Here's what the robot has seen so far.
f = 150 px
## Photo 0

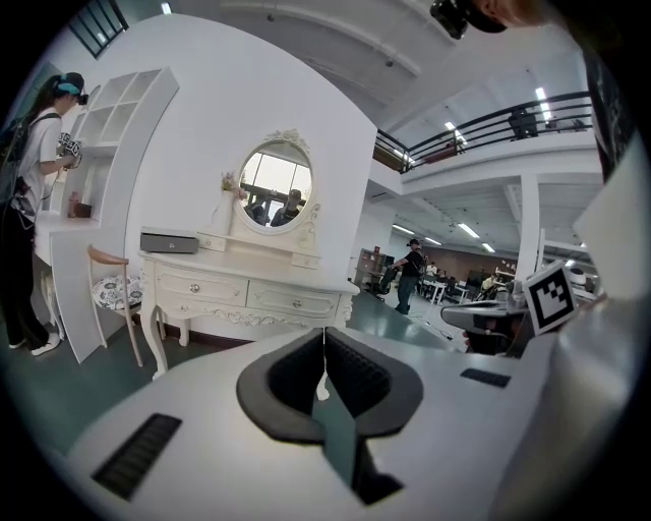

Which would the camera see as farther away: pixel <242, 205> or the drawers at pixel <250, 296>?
Pixel <242, 205>

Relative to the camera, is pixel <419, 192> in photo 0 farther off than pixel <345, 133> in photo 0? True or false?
True

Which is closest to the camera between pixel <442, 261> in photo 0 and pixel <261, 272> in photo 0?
Pixel <261, 272> in photo 0

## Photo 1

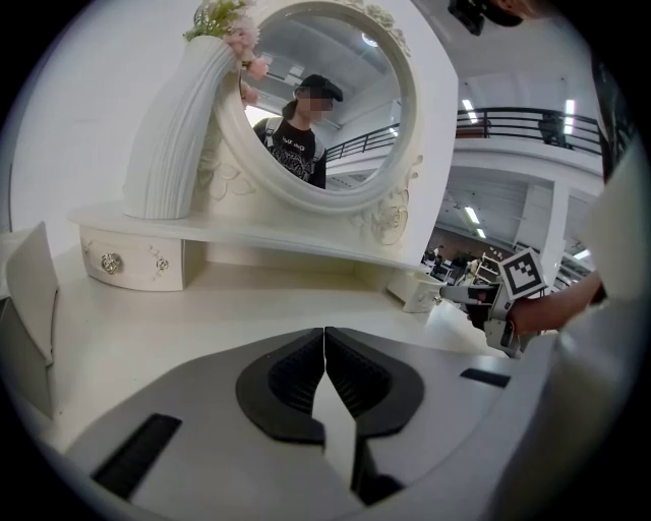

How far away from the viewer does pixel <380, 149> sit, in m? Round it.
2.69 m

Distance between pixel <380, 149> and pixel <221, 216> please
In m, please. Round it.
3.56 m

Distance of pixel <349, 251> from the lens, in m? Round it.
0.26 m

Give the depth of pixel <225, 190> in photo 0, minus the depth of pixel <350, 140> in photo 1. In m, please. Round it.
-2.51 m

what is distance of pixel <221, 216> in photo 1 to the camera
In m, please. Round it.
0.24 m

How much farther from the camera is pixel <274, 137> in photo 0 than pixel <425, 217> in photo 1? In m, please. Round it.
0.25 m

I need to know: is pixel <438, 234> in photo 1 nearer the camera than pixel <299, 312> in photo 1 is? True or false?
False

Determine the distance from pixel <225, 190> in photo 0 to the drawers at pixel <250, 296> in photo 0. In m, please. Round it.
0.57 m

